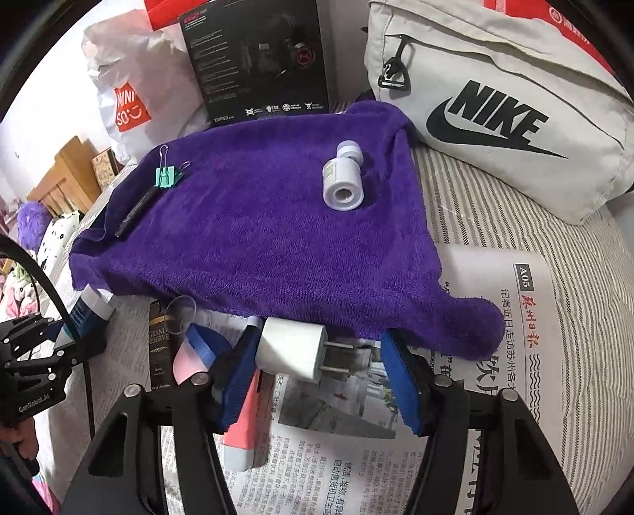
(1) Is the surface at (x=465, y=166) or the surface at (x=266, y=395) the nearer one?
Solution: surface at (x=266, y=395)
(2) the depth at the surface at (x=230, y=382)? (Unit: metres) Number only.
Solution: 0.073
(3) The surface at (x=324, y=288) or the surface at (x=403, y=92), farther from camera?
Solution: surface at (x=403, y=92)
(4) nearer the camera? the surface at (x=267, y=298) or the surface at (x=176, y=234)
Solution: surface at (x=267, y=298)
